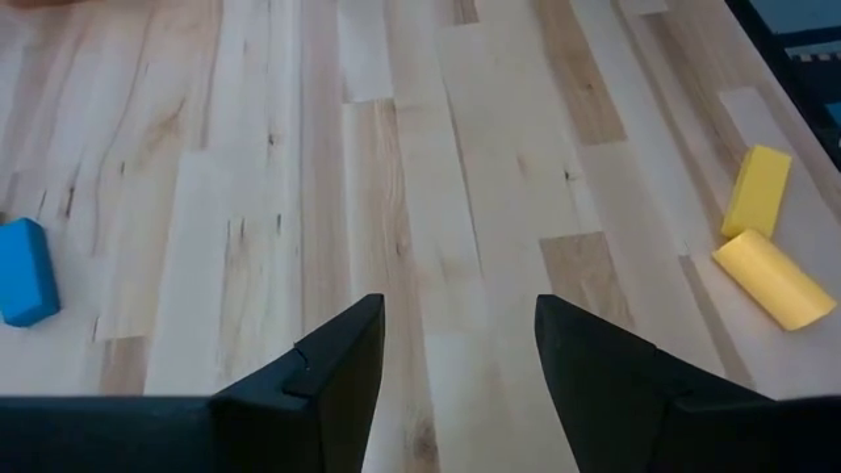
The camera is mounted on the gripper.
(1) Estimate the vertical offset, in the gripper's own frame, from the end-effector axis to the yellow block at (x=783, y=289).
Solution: 5.6 cm down
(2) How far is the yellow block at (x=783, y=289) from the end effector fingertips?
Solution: 24.3 cm
